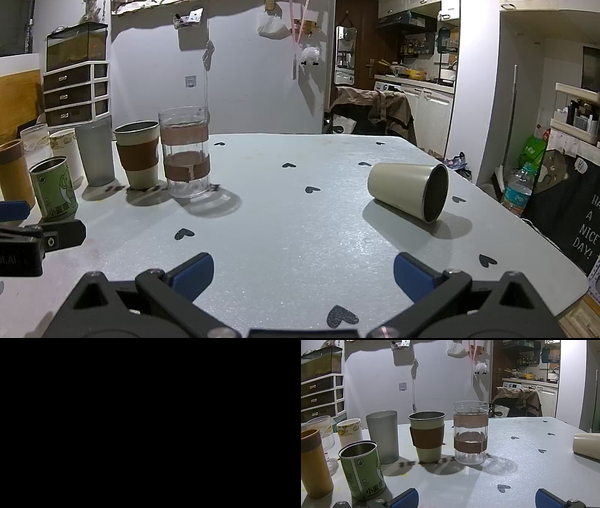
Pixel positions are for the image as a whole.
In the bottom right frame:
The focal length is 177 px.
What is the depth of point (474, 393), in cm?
132.6
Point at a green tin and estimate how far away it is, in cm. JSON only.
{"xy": [362, 470], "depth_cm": 23.7}
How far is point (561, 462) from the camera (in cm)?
40.5
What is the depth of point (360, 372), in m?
0.994
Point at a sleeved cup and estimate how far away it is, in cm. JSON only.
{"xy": [427, 439], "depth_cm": 36.7}
